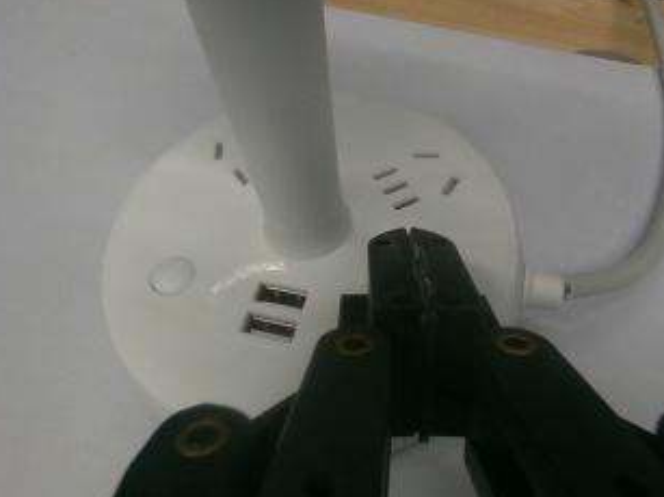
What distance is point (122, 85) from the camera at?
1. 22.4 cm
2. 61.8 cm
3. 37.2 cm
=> 1
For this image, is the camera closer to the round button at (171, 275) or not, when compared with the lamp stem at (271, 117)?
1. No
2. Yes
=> 1
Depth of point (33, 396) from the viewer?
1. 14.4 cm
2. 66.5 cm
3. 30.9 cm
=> 1
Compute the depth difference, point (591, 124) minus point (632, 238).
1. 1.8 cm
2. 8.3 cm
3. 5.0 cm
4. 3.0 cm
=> 4
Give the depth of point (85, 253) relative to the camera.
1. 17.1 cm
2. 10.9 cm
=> 1
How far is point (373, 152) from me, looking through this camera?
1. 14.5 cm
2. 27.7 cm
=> 1
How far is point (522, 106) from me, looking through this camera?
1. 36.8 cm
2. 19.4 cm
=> 2
